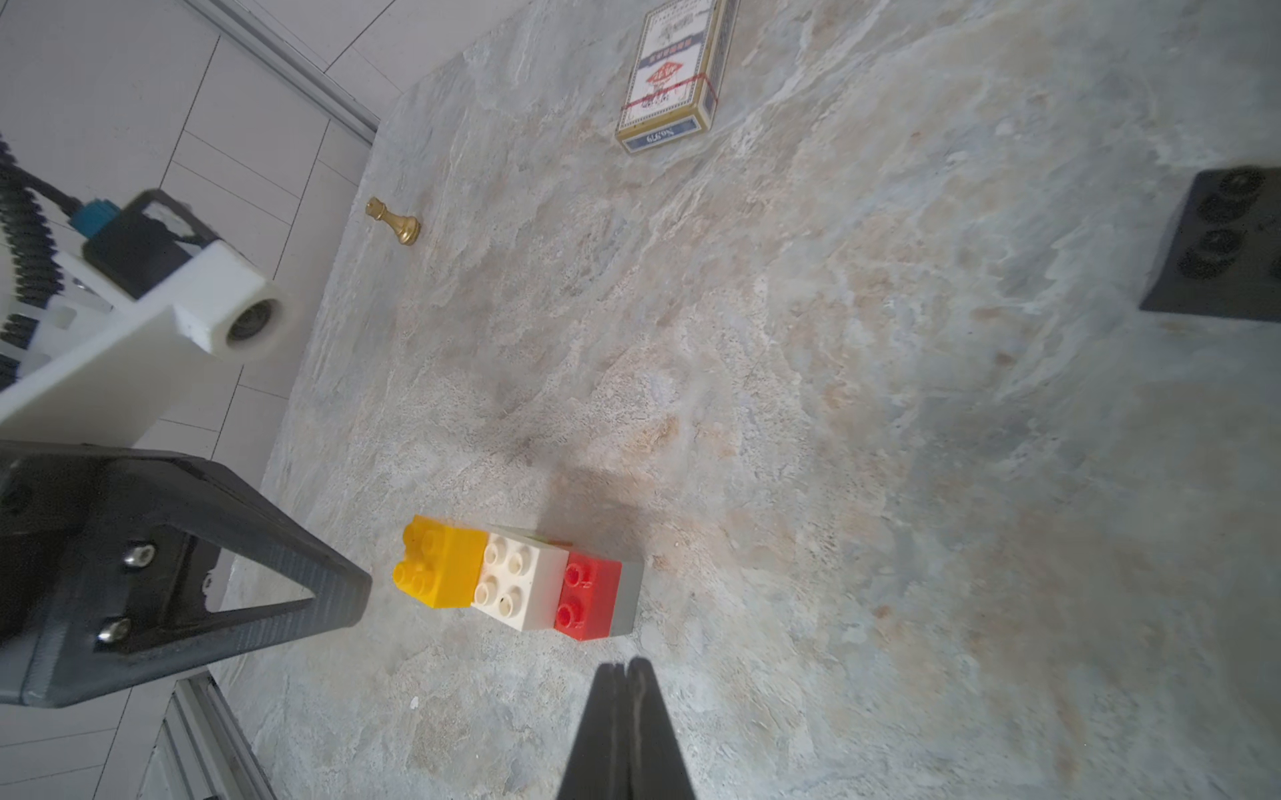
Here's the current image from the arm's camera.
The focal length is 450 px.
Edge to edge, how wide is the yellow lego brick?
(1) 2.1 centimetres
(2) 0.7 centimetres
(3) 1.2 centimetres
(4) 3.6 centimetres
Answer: (4) 3.6 centimetres
